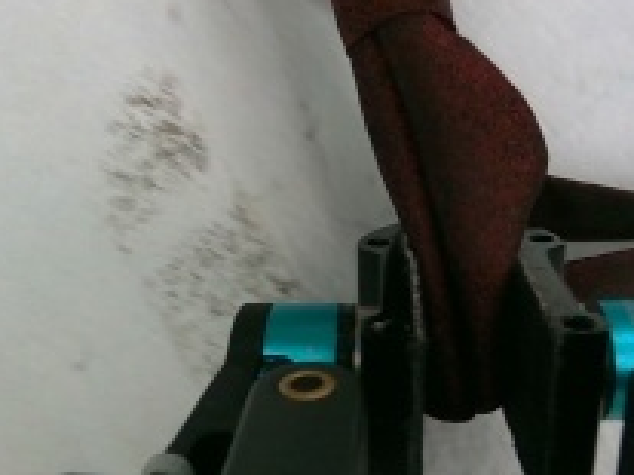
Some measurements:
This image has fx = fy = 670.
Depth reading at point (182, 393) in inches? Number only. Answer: 4.4
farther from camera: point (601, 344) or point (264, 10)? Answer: point (264, 10)
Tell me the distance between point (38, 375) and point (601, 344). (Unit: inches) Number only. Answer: 3.5
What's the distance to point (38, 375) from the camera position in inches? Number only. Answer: 4.5
